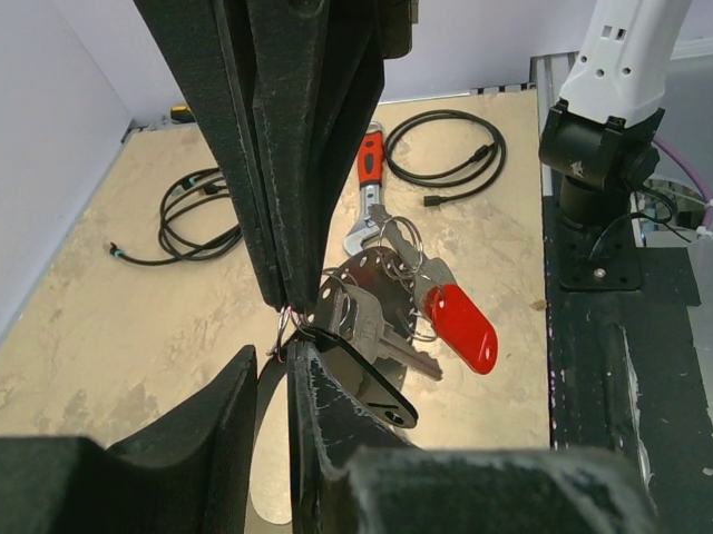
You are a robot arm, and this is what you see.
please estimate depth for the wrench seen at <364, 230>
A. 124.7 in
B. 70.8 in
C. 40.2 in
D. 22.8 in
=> D
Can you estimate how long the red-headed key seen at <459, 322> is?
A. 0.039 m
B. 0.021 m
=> A
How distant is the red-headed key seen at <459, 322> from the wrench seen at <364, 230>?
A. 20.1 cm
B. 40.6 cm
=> B
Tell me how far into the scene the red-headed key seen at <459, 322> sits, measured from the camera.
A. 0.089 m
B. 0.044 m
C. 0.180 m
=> C
